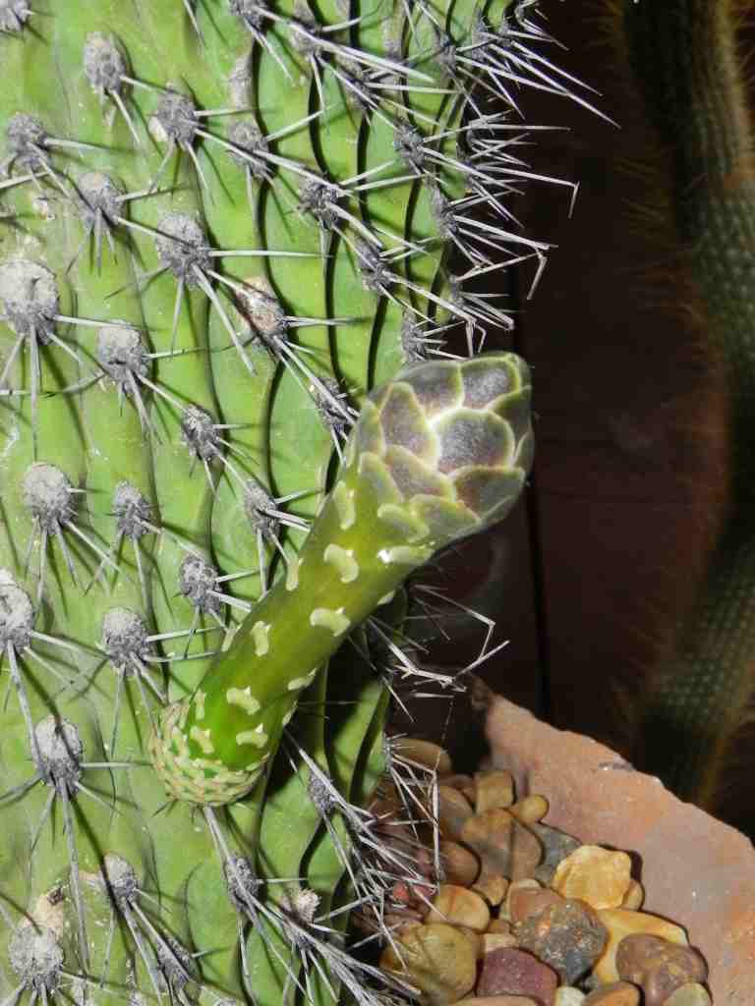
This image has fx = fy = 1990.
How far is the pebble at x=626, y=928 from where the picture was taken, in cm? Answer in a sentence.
The range from the camera to the pebble at x=626, y=928 is 40.8 centimeters.
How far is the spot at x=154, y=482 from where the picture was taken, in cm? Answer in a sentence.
The range from the camera to the spot at x=154, y=482 is 30.0 centimeters.
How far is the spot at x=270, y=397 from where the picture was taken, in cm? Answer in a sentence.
The range from the camera to the spot at x=270, y=397 is 30.9 centimeters.
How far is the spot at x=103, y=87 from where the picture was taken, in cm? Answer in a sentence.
The range from the camera to the spot at x=103, y=87 is 27.8 centimeters.
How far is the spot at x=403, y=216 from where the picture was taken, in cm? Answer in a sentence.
The range from the camera to the spot at x=403, y=216 is 32.0 centimeters.
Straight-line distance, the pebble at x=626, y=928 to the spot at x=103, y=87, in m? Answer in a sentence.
From the pebble at x=626, y=928 to the spot at x=103, y=87 it is 0.215 meters.
